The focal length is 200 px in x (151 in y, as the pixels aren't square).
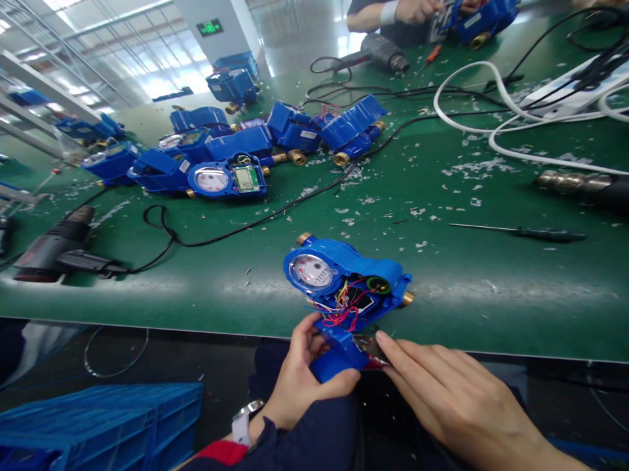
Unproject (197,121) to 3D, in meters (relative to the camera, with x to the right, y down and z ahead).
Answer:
(-0.315, -0.407, 0.545)

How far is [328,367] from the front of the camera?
220 millimetres

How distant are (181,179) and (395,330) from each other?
0.533m

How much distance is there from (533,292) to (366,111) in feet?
1.578

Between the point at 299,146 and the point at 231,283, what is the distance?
1.358 feet

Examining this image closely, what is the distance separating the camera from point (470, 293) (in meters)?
0.285

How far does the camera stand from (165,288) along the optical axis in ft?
1.230

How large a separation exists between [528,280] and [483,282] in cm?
5.5

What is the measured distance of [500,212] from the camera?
343mm

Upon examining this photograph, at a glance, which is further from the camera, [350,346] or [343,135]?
[343,135]

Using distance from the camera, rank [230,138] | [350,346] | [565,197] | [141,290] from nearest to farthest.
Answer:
[350,346], [565,197], [141,290], [230,138]

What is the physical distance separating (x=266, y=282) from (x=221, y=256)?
12.5 cm

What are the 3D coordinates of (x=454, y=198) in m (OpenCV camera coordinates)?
(0.247, -0.088, 0.372)

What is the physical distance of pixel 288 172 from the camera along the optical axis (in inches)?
19.72

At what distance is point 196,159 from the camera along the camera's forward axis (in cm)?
46.8

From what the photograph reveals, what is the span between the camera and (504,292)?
279 millimetres

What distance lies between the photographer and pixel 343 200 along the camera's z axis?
41.3 centimetres

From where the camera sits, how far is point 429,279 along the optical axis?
0.993ft

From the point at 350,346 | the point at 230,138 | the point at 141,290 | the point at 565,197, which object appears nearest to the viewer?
the point at 350,346

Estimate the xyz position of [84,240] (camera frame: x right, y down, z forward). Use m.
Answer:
(-0.558, 0.017, 0.474)

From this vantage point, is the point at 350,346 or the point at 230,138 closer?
the point at 350,346

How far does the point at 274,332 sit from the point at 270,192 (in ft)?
1.204
